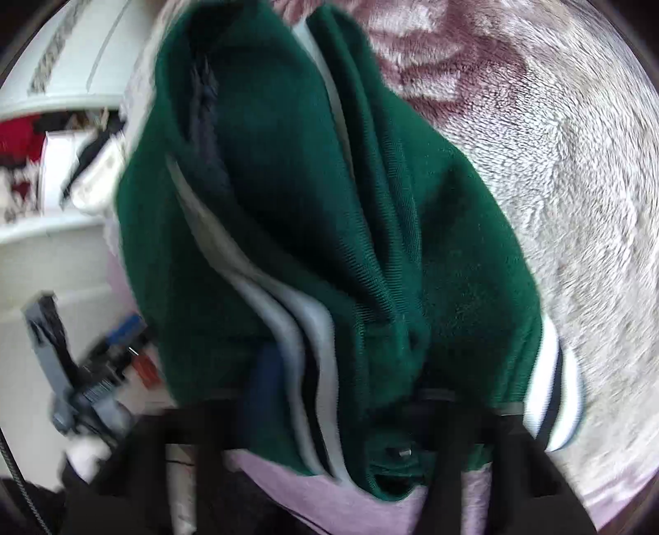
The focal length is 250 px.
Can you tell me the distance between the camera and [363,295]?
3.00 inches

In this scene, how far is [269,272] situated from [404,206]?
0.154 ft

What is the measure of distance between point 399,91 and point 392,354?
0.770ft

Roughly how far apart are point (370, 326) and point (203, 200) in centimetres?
7.1

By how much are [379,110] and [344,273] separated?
5.4 centimetres

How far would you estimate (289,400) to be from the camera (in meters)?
0.09

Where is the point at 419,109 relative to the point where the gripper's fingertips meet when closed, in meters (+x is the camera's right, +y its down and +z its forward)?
(0.082, -0.193, 0.054)

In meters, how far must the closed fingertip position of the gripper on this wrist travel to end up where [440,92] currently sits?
0.23

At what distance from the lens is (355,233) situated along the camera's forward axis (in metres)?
0.07

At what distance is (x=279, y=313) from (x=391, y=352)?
37 mm

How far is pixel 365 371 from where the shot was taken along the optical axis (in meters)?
0.08

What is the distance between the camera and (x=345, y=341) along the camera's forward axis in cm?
7.8

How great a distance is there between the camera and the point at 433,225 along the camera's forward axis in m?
0.09

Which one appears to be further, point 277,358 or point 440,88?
point 440,88

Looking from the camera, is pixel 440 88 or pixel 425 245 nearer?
pixel 425 245

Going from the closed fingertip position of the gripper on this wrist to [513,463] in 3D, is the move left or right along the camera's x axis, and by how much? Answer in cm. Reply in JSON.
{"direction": "right", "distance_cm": 5.0}

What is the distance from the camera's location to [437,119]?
179mm

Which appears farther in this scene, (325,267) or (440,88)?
(440,88)

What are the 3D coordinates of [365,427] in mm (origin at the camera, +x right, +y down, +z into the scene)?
(14, 51, 82)

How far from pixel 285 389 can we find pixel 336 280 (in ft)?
0.14

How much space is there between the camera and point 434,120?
18.0 cm

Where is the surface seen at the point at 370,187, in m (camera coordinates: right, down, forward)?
(0.013, -0.029, 0.072)

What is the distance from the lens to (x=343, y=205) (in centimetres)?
7.3

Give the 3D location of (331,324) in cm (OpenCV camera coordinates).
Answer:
(0.2, 1.2, 7.9)

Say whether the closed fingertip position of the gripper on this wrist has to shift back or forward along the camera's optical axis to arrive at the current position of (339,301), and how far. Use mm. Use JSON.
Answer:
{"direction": "back", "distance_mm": 52}
